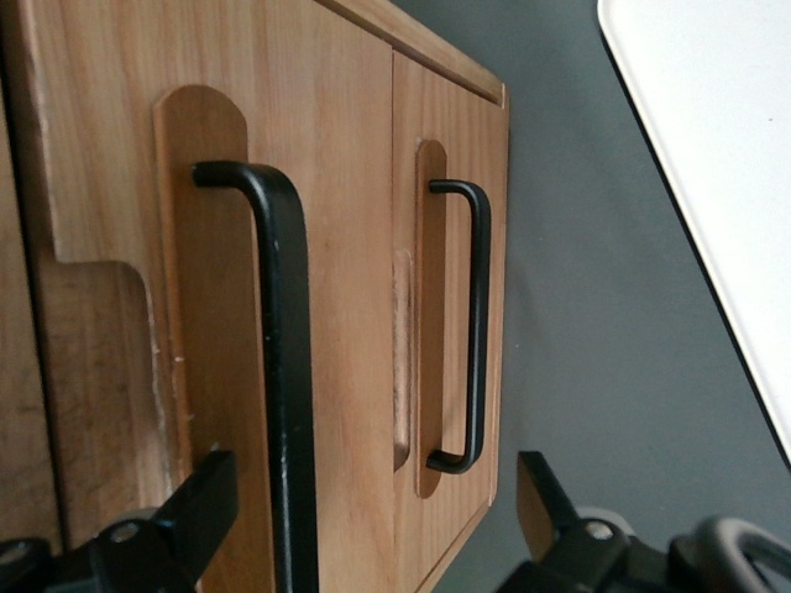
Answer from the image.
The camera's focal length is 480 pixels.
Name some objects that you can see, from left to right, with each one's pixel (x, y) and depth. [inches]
wooden cabinet: [151, 358]; 5.3 in
white board: [708, 82]; 11.6 in

